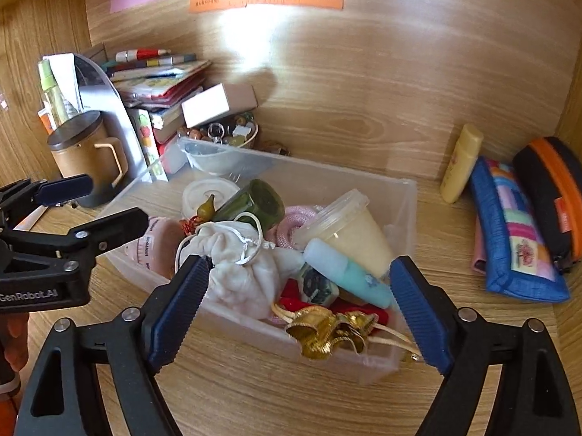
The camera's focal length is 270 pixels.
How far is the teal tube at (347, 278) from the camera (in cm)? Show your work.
Real span ≈ 2.0 cm
Edges: (342, 288), (358, 263)
Span in the image = sqrt((358 - 342)^2 + (288 - 263)^2) = 30 px
Distance from the camera = focal length * real span / span in the image = 270 * 2.0 / 30 = 18.0 cm
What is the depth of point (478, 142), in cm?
24.4
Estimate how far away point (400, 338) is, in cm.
12.1
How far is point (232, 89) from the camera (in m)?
0.29
